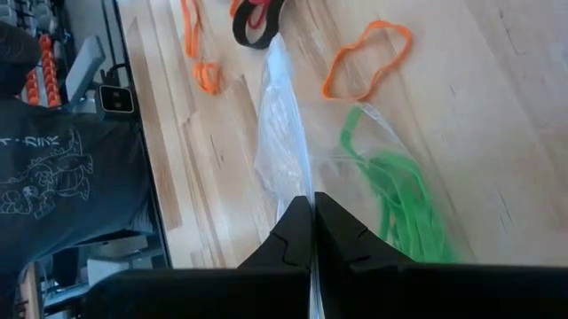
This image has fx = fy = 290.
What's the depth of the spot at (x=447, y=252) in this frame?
From the viewpoint of this photo, the spot at (x=447, y=252) is 171mm away.
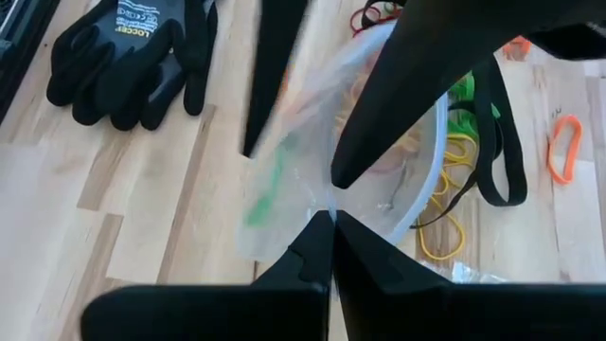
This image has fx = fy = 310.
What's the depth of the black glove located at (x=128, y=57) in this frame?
From the viewpoint of this photo, the black glove located at (x=128, y=57) is 291mm away.
